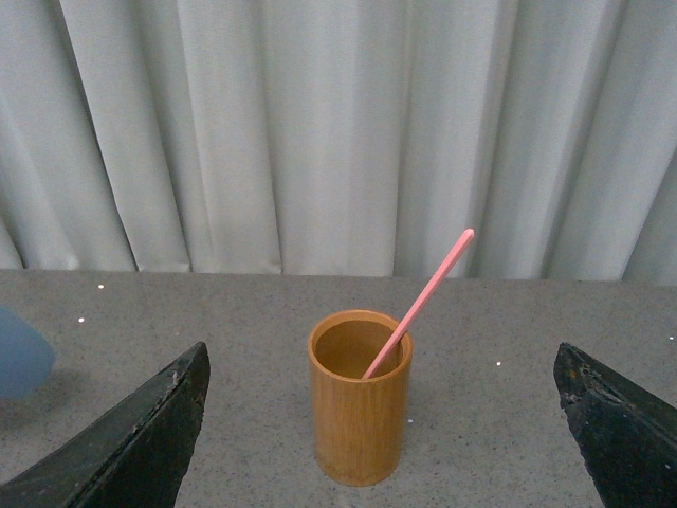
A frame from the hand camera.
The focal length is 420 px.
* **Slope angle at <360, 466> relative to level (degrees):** 90
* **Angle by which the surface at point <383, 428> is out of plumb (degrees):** 1
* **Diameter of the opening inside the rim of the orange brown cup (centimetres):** 7.5
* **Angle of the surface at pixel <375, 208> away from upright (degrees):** 0
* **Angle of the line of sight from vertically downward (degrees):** 59
